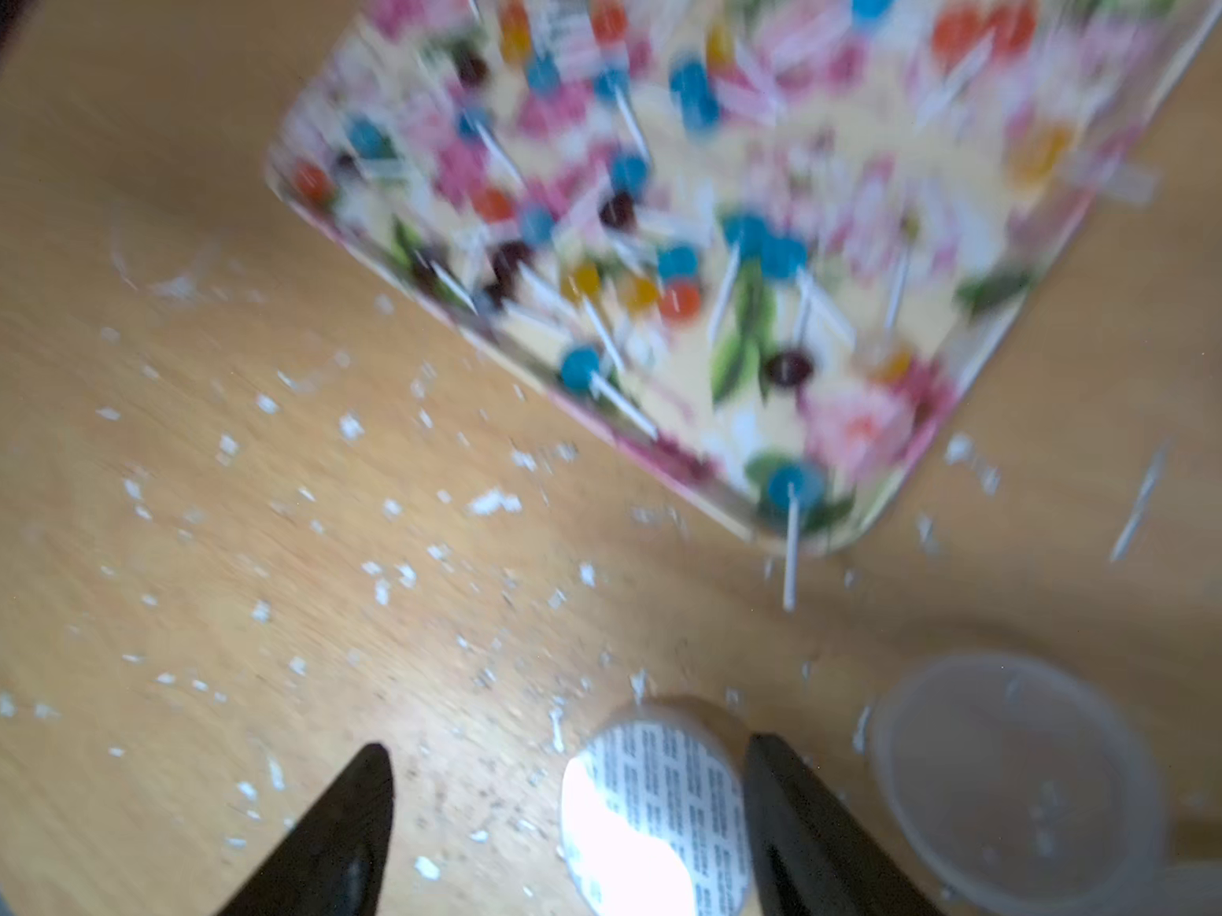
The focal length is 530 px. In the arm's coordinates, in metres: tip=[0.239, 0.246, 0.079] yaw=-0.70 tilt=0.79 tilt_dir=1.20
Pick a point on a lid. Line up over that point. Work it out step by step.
Lid: pixel (659, 825)
Spot straight below the gripper: (629, 715)
Error right in the picture: about 0.008 m
Error up in the picture: about -0.026 m
Picture right, in the arm's axes = (cos(yaw), sin(yaw)) = (cos(-0.70), sin(-0.70)) = (0.765, -0.644)
Picture up, in the arm's axes = (-sin(yaw), cos(yaw)) = (0.644, 0.765)
Move = error right * picture right + error up * picture up = 0.008 * (0.765, -0.644) + (-0.026) * (0.644, 0.765) = (-0.011, -0.025) m
New position = tip + move = (0.239, 0.246) + (-0.011, -0.025) = (0.228, 0.221) m
Length of the move = sqrt((-0.011)^2 + (-0.025)^2) = 0.027 m
Already lined up (within 0.02 m)? 0.027 >= 0.02, so no
